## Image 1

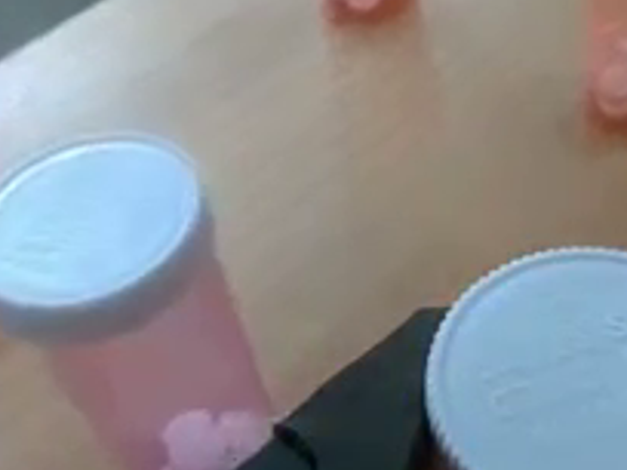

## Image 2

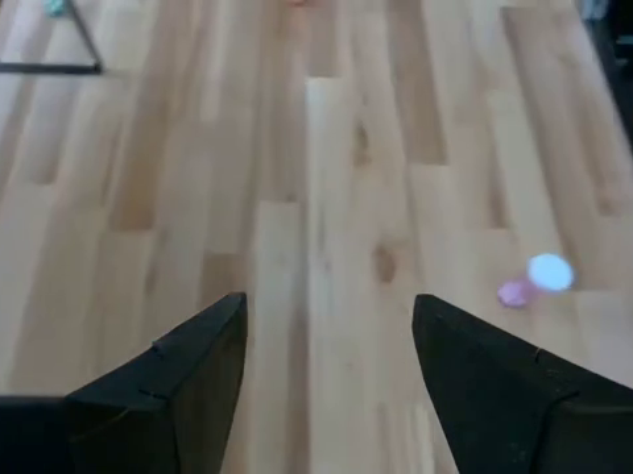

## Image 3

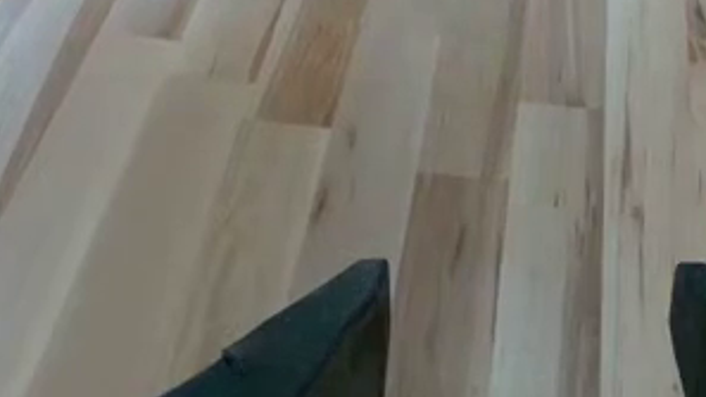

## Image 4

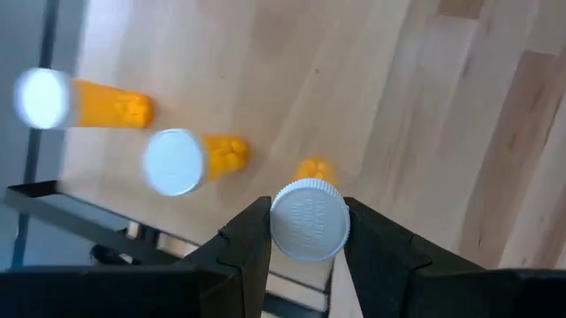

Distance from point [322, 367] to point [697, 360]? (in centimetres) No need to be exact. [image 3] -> I get 5 cm.
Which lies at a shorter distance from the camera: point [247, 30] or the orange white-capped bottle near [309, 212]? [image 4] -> It looks like the orange white-capped bottle near [309, 212] is nearer.
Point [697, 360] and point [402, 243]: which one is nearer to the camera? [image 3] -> Point [697, 360] is nearer.
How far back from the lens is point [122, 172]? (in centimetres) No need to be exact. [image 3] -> Roughly 38 cm from the viewpoint.
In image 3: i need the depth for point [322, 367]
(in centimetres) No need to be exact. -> I'd say 7 cm.
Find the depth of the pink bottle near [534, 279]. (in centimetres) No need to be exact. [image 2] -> About 31 cm.
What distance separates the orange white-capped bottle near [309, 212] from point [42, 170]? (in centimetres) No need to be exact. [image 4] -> That's roughly 189 cm.
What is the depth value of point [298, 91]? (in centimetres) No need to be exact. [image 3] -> 40 cm or so.
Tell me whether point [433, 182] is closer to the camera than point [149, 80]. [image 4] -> no
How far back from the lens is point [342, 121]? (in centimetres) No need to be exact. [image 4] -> 16 cm.
